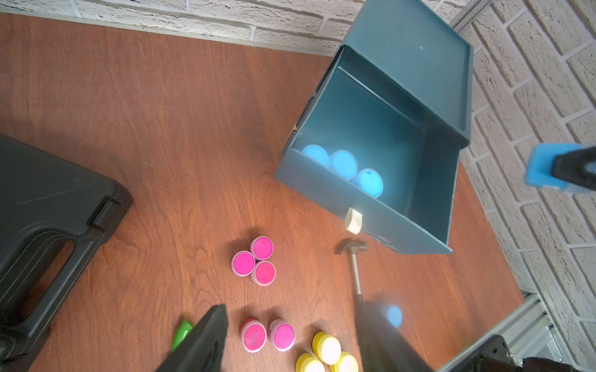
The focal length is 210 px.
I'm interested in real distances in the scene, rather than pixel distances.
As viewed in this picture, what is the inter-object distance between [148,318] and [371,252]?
0.374 metres

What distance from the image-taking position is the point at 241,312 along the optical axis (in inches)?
12.22

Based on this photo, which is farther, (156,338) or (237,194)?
(237,194)

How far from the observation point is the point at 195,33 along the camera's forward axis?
1.464 ft

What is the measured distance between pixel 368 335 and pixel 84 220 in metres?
0.301

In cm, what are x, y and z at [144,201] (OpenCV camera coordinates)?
(-22.1, 1.5, 30.9)

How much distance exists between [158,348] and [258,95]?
0.425 m

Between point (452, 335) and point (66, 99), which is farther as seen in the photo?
point (452, 335)

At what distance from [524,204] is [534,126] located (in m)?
0.181

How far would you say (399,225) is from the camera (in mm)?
205

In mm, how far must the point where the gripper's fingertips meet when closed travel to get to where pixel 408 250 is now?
197

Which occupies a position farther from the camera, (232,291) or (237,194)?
(237,194)

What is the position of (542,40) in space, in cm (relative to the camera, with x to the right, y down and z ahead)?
(56.3, -32.0, 47.2)

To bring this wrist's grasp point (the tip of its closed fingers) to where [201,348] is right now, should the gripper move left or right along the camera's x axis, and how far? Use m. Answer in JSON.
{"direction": "left", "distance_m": 0.030}

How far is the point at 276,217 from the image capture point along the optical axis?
0.371 m

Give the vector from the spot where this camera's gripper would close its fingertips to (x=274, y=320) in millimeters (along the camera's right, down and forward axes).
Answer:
(-28, 134, 223)

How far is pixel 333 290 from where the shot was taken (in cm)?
36.6

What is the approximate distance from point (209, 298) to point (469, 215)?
638 mm

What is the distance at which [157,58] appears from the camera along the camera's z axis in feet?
1.267

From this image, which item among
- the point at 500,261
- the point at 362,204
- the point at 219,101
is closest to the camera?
the point at 362,204

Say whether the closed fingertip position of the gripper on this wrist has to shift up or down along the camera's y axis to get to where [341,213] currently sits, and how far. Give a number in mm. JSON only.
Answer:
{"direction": "up", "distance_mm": 27}

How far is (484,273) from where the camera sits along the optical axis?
19.74 inches

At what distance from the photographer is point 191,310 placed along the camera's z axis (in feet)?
0.951

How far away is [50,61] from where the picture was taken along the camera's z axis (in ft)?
1.070

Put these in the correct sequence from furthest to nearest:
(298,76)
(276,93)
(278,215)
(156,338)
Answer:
(298,76)
(276,93)
(278,215)
(156,338)

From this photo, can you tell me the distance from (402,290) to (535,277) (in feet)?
1.410

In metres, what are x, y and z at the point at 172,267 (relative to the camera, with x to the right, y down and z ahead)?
(-0.172, 0.102, 0.297)
